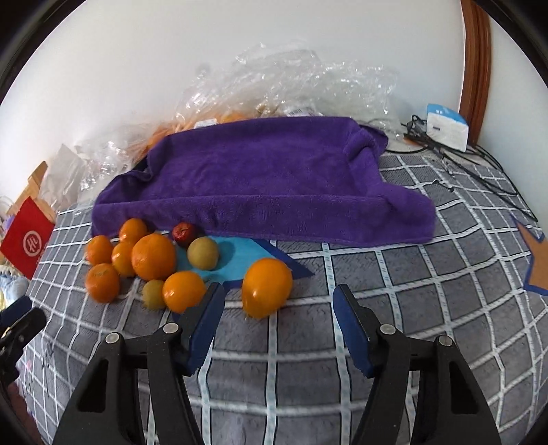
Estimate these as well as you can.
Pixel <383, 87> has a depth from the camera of 11.3 in.
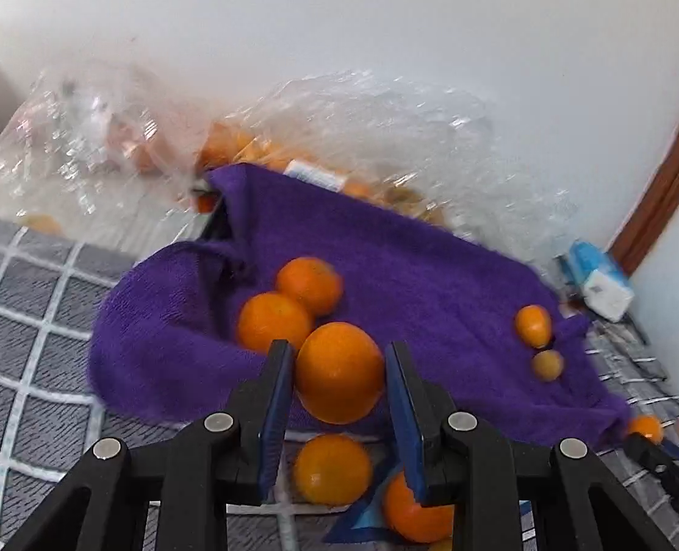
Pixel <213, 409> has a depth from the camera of 6.1 in.
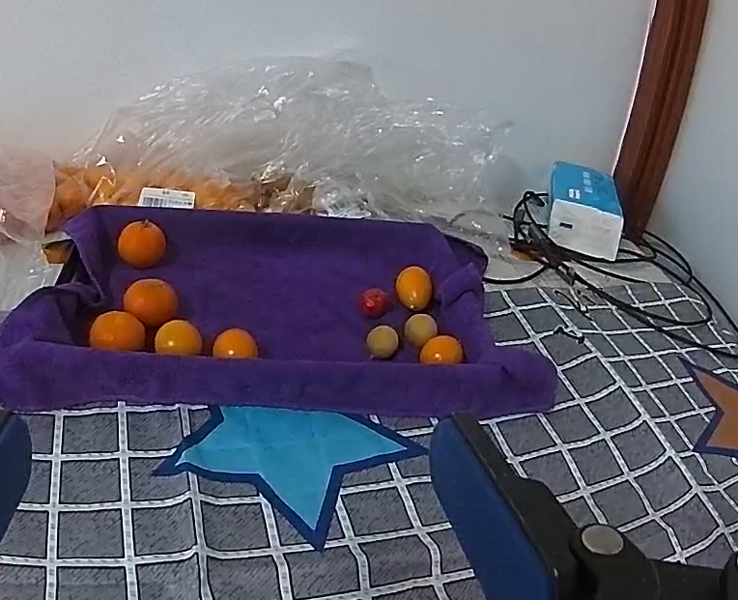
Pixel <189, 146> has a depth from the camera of 22.7 in.
